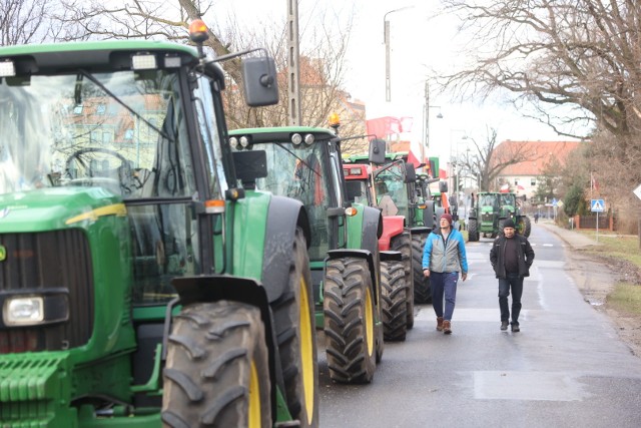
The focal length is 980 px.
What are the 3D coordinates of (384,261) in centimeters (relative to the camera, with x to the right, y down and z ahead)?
(84, 62, 1293)

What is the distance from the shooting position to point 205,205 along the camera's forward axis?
5.46 meters

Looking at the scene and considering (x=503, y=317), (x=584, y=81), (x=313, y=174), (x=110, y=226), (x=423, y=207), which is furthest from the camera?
(x=584, y=81)

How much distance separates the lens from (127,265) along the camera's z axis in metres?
5.11

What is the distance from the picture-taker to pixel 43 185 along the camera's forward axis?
5.24 meters

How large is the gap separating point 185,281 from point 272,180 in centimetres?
570

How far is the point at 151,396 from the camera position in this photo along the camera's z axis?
16.4 feet

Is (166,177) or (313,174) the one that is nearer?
(166,177)

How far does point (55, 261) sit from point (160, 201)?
88cm

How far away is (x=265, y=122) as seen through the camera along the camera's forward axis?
2581cm

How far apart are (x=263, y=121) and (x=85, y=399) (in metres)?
21.0

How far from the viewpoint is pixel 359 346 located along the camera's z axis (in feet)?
31.3

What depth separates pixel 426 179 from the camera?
2606 cm

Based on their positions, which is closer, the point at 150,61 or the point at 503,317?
the point at 150,61

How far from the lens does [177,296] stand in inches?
206

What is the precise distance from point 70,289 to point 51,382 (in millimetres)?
454

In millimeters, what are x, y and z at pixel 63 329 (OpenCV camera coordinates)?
(-1215, 545, 4641)

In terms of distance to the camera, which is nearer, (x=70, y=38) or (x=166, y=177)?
(x=166, y=177)

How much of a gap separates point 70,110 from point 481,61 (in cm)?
2897

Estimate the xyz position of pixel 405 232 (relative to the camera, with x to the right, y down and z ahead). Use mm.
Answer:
(1355, 289, 15711)

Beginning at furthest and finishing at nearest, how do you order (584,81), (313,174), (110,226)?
(584,81)
(313,174)
(110,226)

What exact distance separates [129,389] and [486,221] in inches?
1915

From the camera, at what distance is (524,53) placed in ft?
109
